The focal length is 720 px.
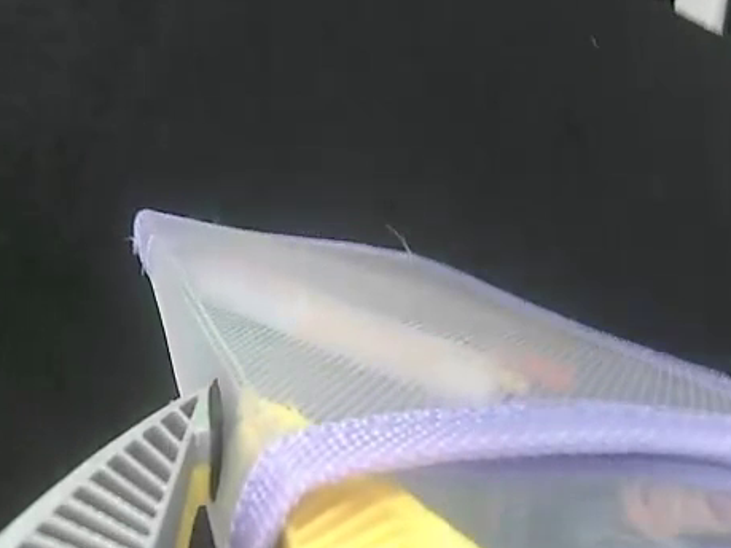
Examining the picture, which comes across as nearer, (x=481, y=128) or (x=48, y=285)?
(x=48, y=285)

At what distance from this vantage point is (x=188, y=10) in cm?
30.8

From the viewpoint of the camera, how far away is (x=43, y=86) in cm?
28.3

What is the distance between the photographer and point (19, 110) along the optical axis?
27.8 cm

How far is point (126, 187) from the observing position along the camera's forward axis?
28.5cm

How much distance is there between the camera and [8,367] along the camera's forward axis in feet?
0.850

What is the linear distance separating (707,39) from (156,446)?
37.7 centimetres

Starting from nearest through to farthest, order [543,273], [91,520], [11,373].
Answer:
[91,520] < [11,373] < [543,273]

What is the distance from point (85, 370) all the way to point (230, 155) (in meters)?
0.105

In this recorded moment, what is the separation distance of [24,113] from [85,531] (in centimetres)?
23.1

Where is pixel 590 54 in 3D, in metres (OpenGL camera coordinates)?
(0.109, 0.107, -0.367)

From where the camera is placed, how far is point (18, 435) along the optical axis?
25.6cm

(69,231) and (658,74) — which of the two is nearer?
(69,231)

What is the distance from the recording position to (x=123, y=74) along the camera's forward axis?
0.294m

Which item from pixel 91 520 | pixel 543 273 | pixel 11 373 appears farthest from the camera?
pixel 543 273

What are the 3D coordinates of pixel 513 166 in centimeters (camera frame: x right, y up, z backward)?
(6.8, 4.9, -34.1)

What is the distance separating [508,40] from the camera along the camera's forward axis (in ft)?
1.163

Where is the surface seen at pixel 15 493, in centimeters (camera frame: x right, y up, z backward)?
(-12.7, -7.9, -25.2)

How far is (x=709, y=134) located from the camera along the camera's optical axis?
37.8 centimetres

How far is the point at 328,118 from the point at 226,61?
0.050 meters

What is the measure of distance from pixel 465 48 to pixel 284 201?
0.386 feet

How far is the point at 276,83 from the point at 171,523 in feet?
0.796

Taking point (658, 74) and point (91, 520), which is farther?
point (658, 74)
